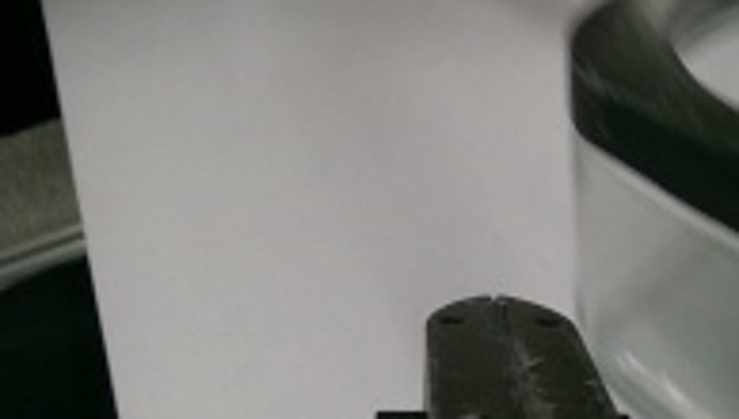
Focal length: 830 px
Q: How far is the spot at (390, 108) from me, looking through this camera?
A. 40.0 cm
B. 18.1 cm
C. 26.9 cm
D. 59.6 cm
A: C.
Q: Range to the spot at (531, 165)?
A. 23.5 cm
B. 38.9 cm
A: A.
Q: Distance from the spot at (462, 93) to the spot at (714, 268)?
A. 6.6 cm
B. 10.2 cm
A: B.
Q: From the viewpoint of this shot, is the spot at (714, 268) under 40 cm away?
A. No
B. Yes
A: B.
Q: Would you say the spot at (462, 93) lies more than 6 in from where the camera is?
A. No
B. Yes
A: B.
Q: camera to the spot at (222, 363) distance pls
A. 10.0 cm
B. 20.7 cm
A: B.
